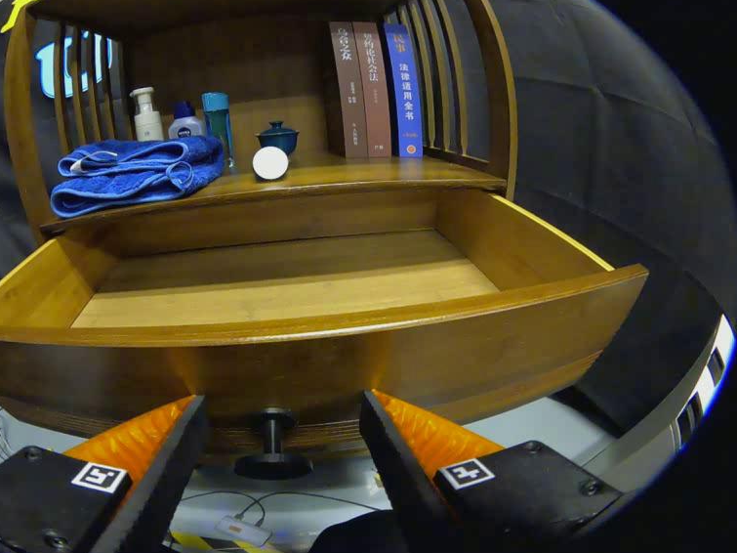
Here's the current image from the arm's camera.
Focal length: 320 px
distance from camera to the small blue-capped bottle? A rough figure will do. Answer in a sentence. (Use "unknown" if it's out of view.)
It's roughly 38 centimeters from the lens.

Where in the image can you see the dark blue lidded cup? (Use "unknown" if it's out of view.)
(277, 137)

Checking: how far is the folded blue towel from my camera right now? A rough figure will do. Tell me briefly. (Use "unknown" if it's out of view.)
Close to 23 centimeters.

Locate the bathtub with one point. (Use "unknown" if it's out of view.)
unknown

nearer the camera? the spot at (249, 41) or the wooden drawer at pixel (286, 341)
Answer in a sentence. (Use "unknown" if it's out of view.)
Pretty sure it's the wooden drawer at pixel (286, 341).

